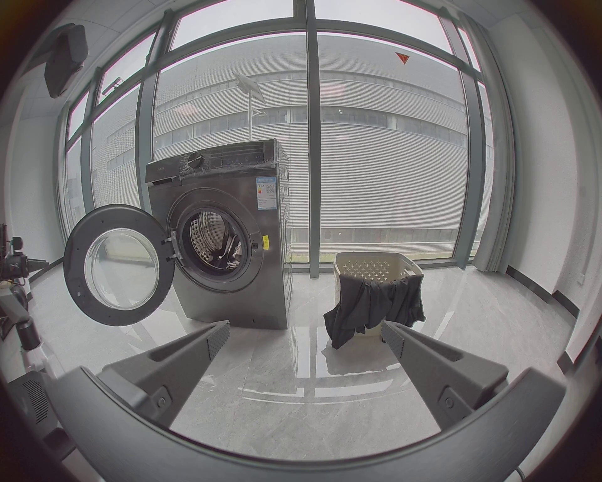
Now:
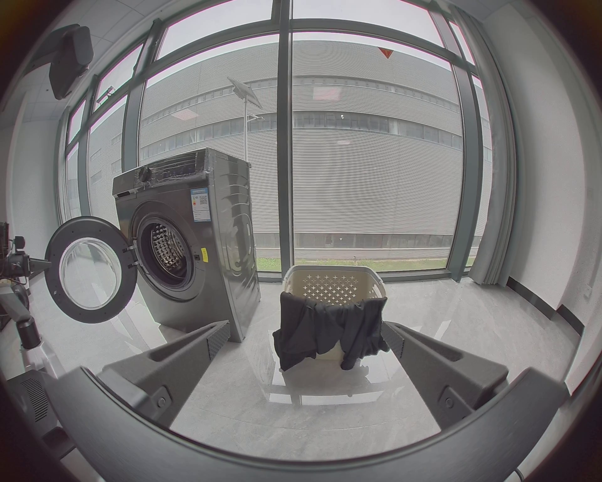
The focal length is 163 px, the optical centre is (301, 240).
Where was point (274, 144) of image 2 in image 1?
[303, 140]
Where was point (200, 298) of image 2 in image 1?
[251, 287]
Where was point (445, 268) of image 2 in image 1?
[451, 257]
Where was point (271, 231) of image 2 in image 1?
[299, 223]
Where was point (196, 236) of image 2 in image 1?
[258, 224]
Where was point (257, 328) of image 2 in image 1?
[296, 315]
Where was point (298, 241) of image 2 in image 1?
[323, 233]
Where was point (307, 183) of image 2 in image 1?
[333, 178]
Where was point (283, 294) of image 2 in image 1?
[342, 275]
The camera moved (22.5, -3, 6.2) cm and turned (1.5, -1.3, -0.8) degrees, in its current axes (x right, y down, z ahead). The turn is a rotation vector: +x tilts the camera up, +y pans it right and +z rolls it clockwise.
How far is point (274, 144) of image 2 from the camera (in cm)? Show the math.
In image 1: (303, 140)
Lens distortion: too large to triangulate
Depth by eye: about 98.0 cm
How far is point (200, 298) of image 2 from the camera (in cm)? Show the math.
In image 1: (251, 287)
Lens distortion: too large to triangulate
Depth by eye: about 59.5 cm
